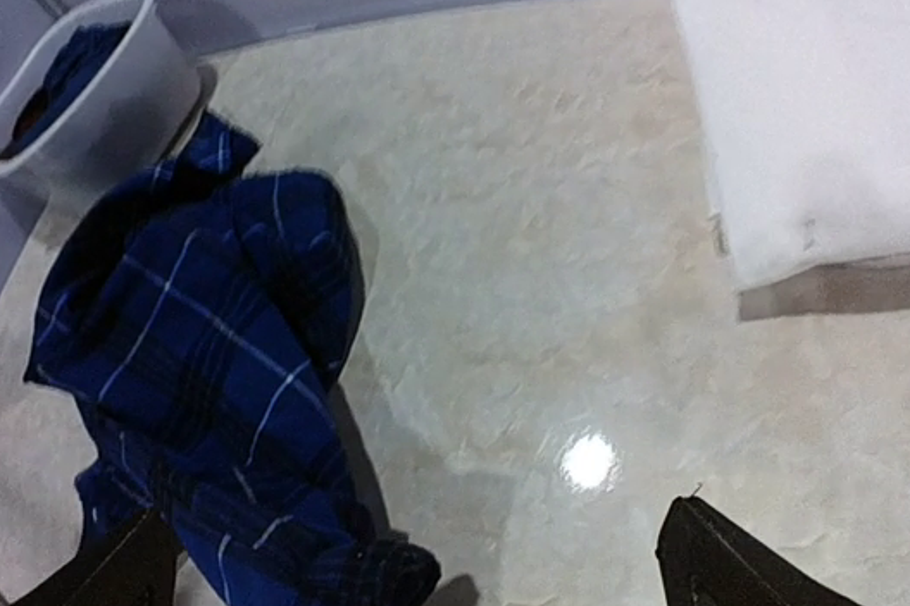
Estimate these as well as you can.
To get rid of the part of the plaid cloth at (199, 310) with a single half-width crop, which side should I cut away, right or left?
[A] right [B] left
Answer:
B
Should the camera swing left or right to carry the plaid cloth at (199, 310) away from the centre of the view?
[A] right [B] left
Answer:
A
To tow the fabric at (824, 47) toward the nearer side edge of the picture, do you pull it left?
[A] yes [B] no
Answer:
B
